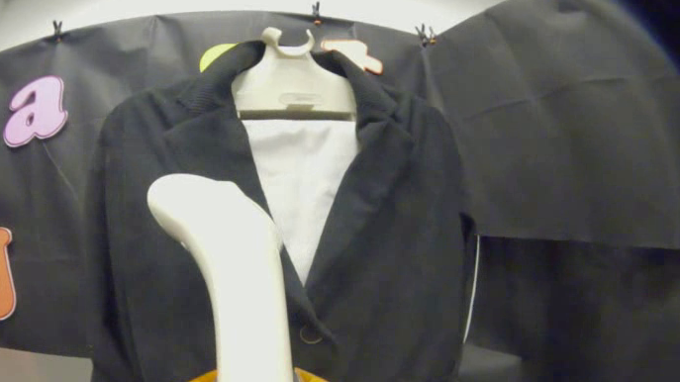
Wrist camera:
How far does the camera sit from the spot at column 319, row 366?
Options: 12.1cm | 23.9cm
23.9cm
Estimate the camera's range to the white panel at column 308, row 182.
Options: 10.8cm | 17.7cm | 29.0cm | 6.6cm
29.0cm
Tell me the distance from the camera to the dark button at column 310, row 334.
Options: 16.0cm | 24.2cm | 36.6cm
24.2cm
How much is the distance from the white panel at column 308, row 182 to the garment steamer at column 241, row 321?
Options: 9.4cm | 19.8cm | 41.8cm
19.8cm
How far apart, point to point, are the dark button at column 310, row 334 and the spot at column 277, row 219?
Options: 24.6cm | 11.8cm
11.8cm
